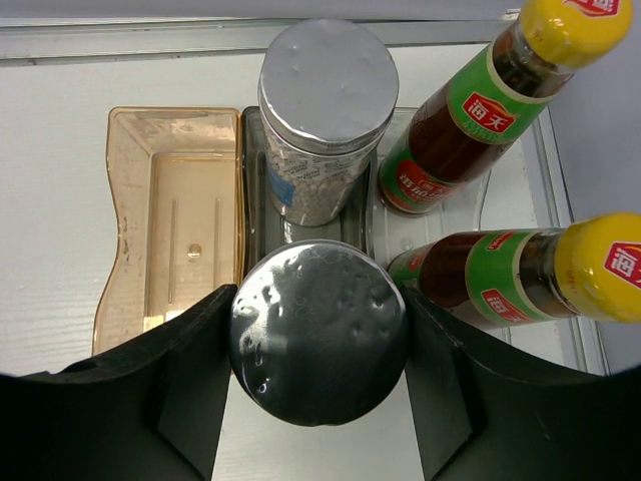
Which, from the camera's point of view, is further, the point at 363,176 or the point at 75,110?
the point at 75,110

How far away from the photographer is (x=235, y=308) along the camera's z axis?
11.9 cm

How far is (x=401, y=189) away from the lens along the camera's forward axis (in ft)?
0.860

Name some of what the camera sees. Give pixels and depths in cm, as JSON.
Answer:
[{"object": "silver-lidded shaker", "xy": [318, 332], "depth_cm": 11.6}]

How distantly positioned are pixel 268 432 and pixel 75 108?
282 millimetres

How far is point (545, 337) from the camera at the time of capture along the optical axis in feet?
0.993

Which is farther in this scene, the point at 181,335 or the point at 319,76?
the point at 319,76

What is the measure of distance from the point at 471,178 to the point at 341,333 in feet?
0.476

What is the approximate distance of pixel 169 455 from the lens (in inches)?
3.25

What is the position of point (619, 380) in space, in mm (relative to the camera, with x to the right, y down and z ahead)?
(32, 15, 41)

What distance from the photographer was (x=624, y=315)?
0.109m

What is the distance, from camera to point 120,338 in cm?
27.3

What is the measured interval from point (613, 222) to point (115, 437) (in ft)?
0.440

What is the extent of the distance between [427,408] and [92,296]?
256 millimetres

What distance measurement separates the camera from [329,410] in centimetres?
11.4

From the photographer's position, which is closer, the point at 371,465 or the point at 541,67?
the point at 541,67

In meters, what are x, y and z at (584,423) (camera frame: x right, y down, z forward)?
(0.032, 0.022, 0.047)

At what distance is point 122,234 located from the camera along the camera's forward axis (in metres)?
0.258
